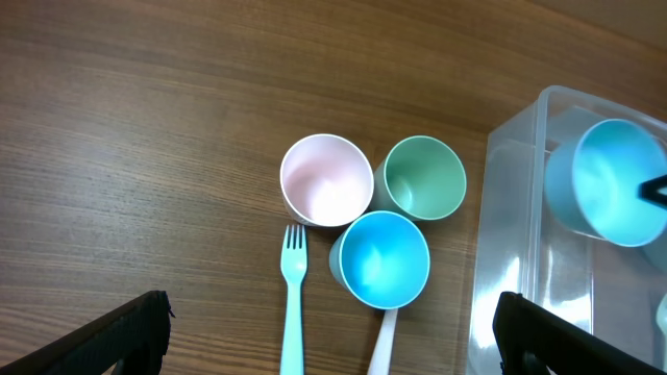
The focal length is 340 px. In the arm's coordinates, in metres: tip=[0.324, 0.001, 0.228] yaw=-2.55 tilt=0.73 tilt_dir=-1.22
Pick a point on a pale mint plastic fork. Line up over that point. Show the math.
Pale mint plastic fork: at (295, 254)
Going straight down, the gripper lands at: (278, 284)
Error right in the image ≈ 0.014 m
Error up in the image ≈ 0.028 m
Image right, in the arm's axes = (cos(yaw), sin(yaw)) = (cos(-2.55), sin(-2.55)) = (-0.830, -0.558)
Image up, in the arm's axes = (-sin(yaw), cos(yaw)) = (0.558, -0.830)
Move = error right × image right + error up × image up = 0.014 × (-0.830, -0.558) + 0.028 × (0.558, -0.830) = (0.004, -0.031) m
Target = tip + move = (0.324, 0.001) + (0.004, -0.031) = (0.328, -0.030) m
Length of the move = √(0.004² + (-0.031)²) = 0.031 m
Lined up already (within 0.02 m)? 0.031 ≥ 0.02, so no
